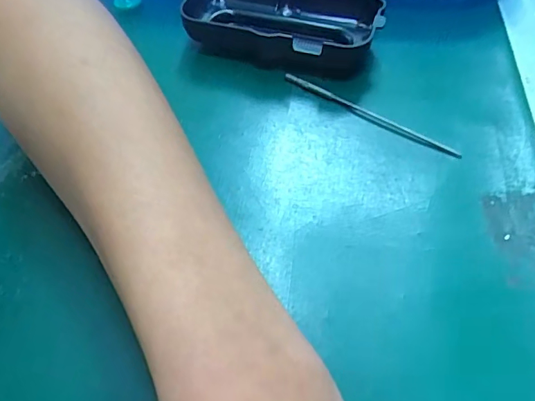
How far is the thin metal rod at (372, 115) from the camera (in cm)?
24.1
